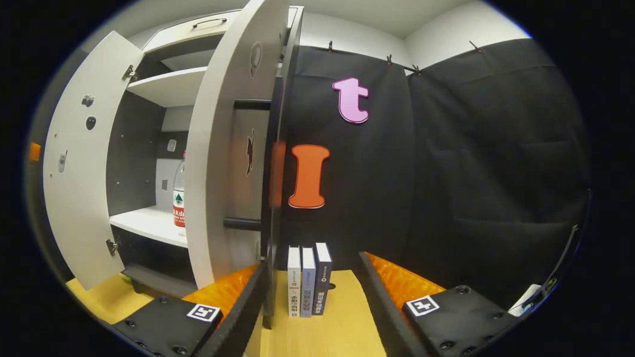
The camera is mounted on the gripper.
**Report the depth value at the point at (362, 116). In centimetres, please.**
Roughly 91.4 cm

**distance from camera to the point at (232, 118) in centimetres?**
Roughly 13.6 cm

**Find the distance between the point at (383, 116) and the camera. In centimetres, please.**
Roughly 92.6 cm

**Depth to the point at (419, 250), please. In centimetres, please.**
Roughly 82.6 cm

